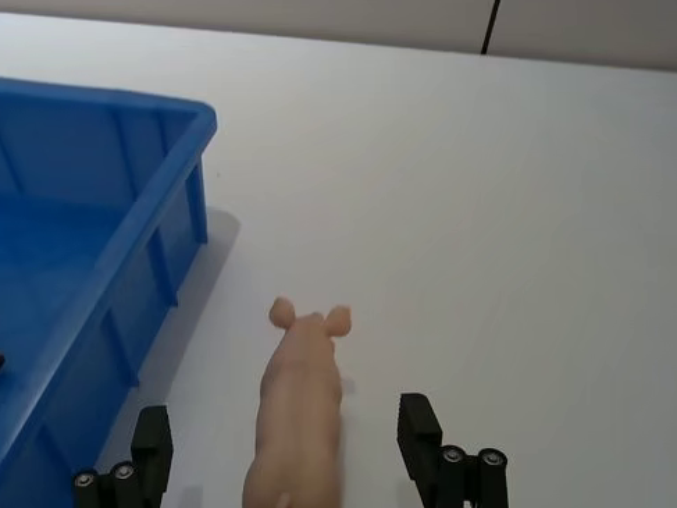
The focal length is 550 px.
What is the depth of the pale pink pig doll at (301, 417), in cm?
17.5
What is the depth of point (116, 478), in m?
0.15
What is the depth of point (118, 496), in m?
0.14
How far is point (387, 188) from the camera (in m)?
0.34
